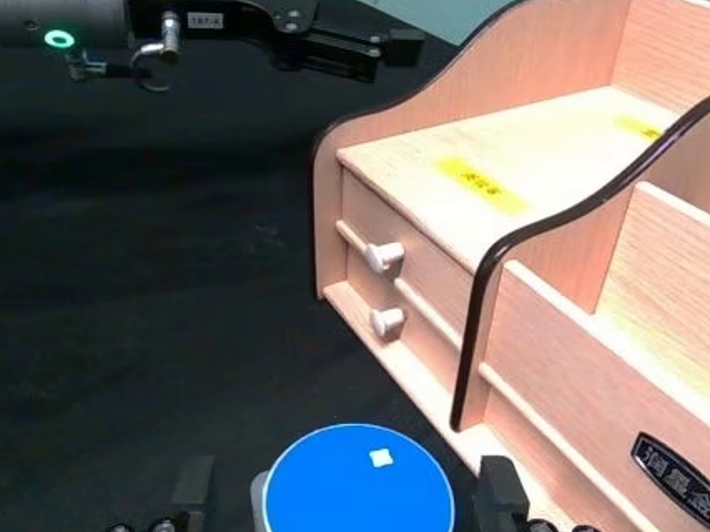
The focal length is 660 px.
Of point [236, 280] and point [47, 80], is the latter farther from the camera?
Yes
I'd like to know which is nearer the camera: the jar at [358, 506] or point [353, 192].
The jar at [358, 506] sits closer.
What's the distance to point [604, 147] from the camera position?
Its depth is about 30.9 centimetres.
